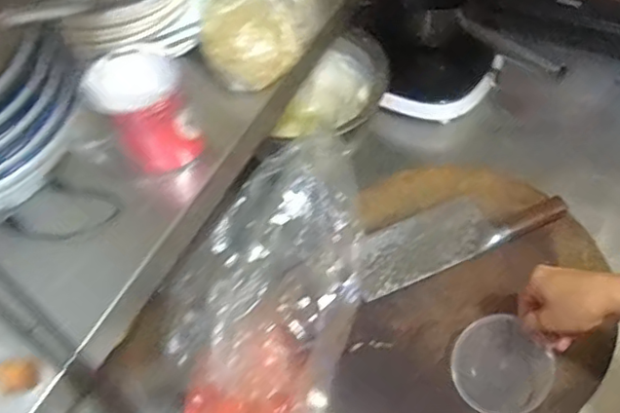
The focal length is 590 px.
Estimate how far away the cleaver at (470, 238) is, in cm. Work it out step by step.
Edge pixels: (359, 279), (561, 197)
Physical size ≈ 30.4 cm
Apparent size = √((561 - 359)² + (279 - 197)²) = 218 px
Depth = focal length × physical size / apparent size = 590 × 30.4 / 218 = 82.3 cm
